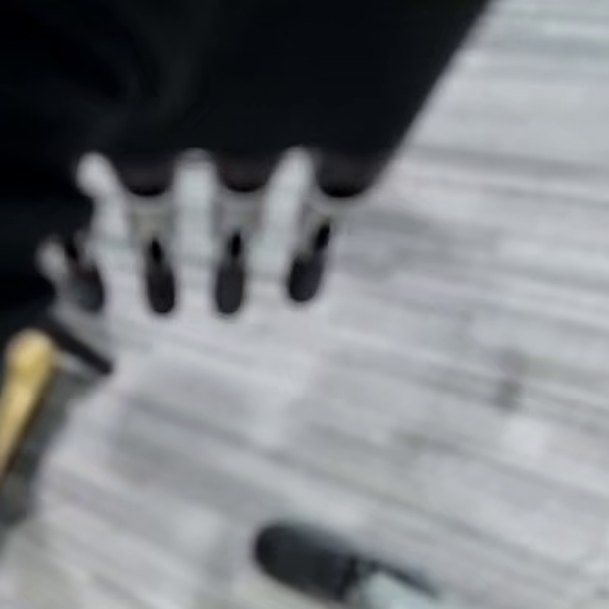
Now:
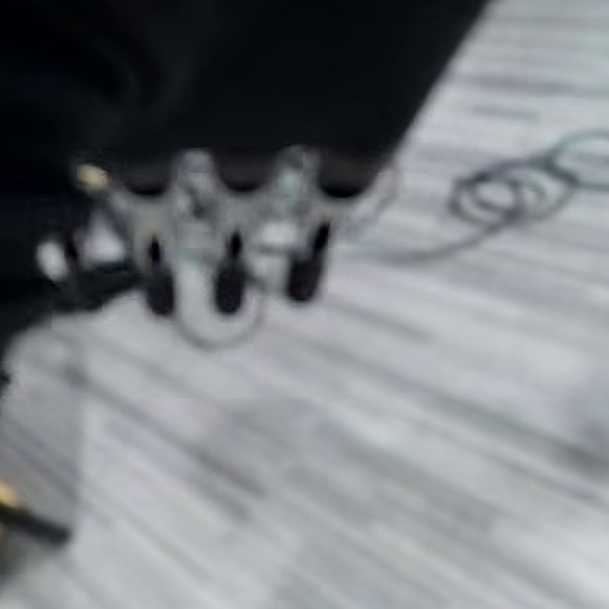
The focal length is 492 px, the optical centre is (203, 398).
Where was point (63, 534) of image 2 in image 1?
[108, 366]
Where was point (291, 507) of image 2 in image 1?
hidden
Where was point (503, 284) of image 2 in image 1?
hidden
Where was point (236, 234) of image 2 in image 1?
on the gripper
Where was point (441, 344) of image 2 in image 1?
hidden
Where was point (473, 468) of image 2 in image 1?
[471, 203]
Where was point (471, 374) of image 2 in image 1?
[453, 124]
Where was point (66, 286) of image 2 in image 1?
on the gripper
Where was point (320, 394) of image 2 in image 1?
hidden
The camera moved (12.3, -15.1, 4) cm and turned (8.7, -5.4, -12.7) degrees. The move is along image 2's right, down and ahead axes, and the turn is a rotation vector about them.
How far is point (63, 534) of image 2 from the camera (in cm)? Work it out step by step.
In image 1: (108, 366)
Lens distortion: small
Corrected for the turn = (108, 366) rotated by (-8.7, 5.4, 12.7) degrees = (156, 425)
Parallax in y = 425 - 534 = -109 px
Pixels from centre = 425 - 398 = 27 px
Depth = (focal length * move down - pixels from centre * move ahead) / parallax = (492 * (-15.1) - 27 * 4) / (-109) = (-7429.2 - 108) / (-109) = -7537.2 / (-109) = 69.1 cm
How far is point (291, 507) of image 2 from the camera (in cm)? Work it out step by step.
In image 1: hidden, so can't triangulate
Depth: about 63.4 cm
